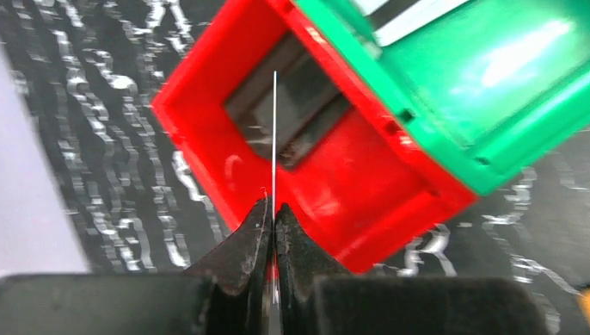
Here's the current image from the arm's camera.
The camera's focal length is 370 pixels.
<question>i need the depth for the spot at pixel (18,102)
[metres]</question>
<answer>Approx. 0.473 metres</answer>
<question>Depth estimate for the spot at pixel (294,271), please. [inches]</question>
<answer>Approx. 3.1 inches</answer>
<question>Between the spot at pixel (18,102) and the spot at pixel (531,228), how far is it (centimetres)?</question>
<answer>Approx. 58.0 centimetres</answer>
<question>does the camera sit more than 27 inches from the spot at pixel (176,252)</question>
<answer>No</answer>
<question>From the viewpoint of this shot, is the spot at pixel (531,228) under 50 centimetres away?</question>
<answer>Yes</answer>
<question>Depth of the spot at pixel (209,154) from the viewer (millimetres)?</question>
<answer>Approx. 249 millimetres</answer>
